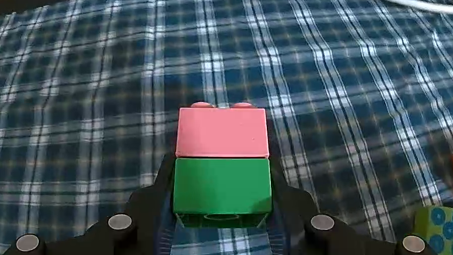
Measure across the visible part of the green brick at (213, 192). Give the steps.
Real span: about 3.2 cm
Edges: (173, 192), (271, 193)
Span in pixels = sqrt((271 - 173)^2 + (193 - 192)^2) = 98 px
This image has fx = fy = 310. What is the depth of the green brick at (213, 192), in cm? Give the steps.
Depth = focal length * real span / span in pixels = 310 * 3.2 / 98 = 10.1 cm
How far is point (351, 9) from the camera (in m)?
0.241
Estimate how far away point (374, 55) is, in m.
0.207
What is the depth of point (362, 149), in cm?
16.3
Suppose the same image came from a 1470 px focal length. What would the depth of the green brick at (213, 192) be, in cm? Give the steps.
Depth = focal length * real span / span in pixels = 1470 * 3.2 / 98 = 48.0 cm
